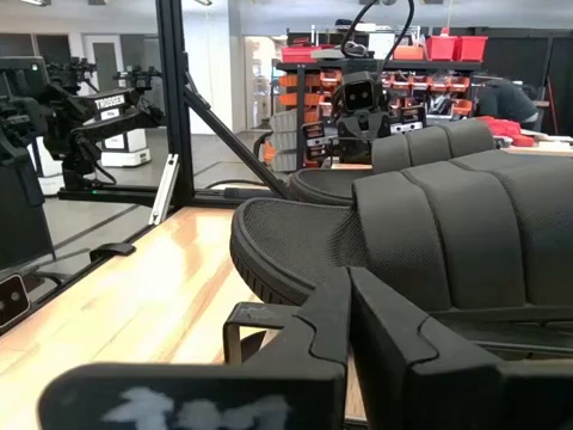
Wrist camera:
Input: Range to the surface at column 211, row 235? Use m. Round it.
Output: About 0.64 metres from the camera.
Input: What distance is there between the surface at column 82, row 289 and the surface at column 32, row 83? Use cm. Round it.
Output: approx 40 centimetres
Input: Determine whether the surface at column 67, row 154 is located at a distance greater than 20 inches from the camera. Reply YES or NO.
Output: YES.
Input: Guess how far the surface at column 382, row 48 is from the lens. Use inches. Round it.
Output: 83 inches.
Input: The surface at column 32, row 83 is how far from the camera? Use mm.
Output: Approximately 656 millimetres.
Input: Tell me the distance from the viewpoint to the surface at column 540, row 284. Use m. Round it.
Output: Approximately 0.12 metres.
